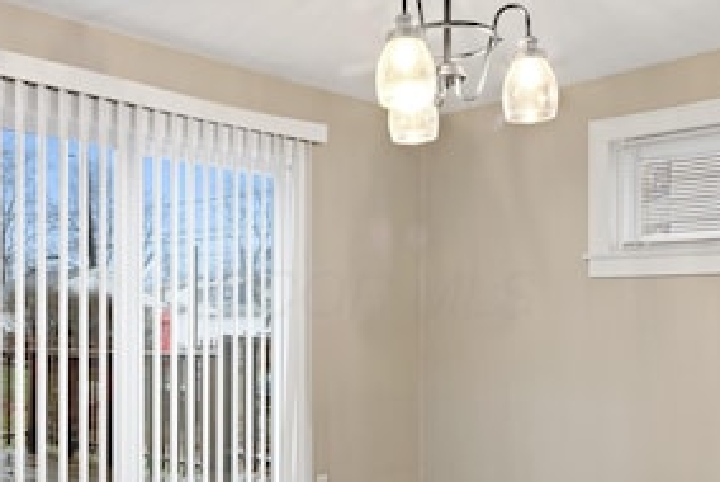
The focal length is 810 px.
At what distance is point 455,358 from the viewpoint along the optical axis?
4.78 meters

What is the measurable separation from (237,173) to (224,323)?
29.0 inches

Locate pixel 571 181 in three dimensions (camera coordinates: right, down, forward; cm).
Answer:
(112, -31, 429)

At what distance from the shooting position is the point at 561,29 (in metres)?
3.52

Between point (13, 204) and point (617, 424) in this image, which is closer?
point (13, 204)

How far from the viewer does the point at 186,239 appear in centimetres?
379

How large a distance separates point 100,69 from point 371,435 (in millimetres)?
2436

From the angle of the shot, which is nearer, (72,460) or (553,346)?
(72,460)

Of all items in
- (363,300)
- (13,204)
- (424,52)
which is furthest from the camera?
(363,300)

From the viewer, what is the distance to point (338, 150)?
14.9 ft

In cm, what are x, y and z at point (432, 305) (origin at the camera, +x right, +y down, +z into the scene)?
(44, 40, 492)

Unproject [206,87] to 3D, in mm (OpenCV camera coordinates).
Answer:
(-732, -727, 3959)

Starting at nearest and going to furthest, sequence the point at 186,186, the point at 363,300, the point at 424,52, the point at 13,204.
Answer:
the point at 424,52
the point at 13,204
the point at 186,186
the point at 363,300

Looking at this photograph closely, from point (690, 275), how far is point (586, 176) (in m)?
0.75

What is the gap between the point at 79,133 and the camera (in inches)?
135

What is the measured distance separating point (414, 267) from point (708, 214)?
1745 mm

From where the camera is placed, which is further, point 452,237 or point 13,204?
point 452,237

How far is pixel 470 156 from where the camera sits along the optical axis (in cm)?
476

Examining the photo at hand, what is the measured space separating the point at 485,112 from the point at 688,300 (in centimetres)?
158

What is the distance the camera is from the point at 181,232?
3780 mm

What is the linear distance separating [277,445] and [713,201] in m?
2.43

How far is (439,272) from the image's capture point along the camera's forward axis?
488 centimetres

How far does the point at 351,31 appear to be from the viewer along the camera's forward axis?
11.7 feet
